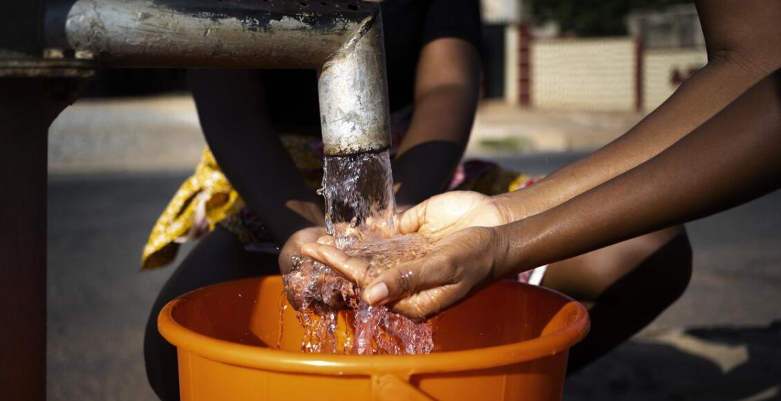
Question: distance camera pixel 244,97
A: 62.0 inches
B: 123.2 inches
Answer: A

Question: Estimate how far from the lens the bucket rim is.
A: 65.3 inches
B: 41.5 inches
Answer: B

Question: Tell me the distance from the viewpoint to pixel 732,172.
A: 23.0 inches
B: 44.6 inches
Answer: B

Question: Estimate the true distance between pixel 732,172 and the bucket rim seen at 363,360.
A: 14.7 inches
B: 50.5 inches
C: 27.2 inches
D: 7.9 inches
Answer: A

